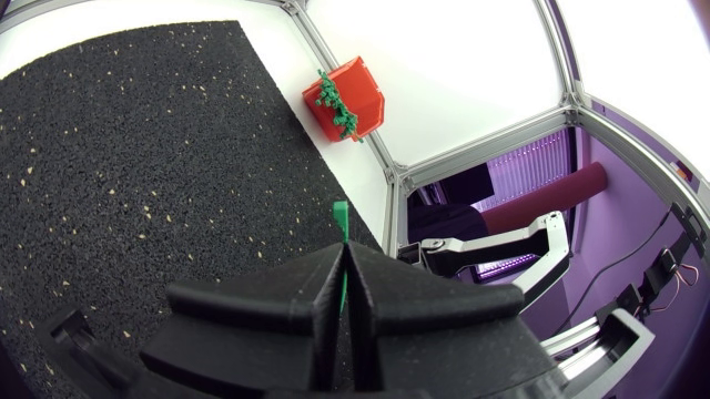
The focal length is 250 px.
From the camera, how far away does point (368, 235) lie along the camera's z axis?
1.745 feet

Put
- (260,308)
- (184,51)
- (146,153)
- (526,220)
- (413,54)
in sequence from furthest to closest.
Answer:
1. (526,220)
2. (413,54)
3. (184,51)
4. (146,153)
5. (260,308)

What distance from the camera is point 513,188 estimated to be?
2.643 m

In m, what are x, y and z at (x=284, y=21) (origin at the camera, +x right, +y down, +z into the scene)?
(-0.165, -0.439, 0.578)

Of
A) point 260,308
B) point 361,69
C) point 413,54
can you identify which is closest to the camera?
point 260,308

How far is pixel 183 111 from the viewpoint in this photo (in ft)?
0.731

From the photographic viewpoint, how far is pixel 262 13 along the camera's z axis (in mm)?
483

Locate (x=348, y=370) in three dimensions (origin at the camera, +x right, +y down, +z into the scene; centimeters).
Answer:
(0.6, 27.7, 29.1)

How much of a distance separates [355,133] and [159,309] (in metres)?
0.452

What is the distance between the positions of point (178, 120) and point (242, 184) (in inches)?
4.10

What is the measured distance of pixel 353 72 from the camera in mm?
625

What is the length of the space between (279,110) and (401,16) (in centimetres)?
51.9

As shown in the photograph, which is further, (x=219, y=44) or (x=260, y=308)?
(x=219, y=44)

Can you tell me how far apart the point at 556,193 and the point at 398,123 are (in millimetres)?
2246

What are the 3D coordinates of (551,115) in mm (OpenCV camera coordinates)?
(715, -226, 628)

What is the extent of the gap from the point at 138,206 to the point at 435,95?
0.793 meters

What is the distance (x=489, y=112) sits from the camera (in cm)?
71.6

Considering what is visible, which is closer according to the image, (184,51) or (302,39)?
(184,51)

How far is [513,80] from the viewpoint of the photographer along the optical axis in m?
0.638

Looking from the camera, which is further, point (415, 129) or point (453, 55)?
point (415, 129)

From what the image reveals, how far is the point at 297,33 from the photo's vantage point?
24.90 inches

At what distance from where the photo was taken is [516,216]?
206.6 centimetres

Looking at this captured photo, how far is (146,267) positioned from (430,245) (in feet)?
1.666
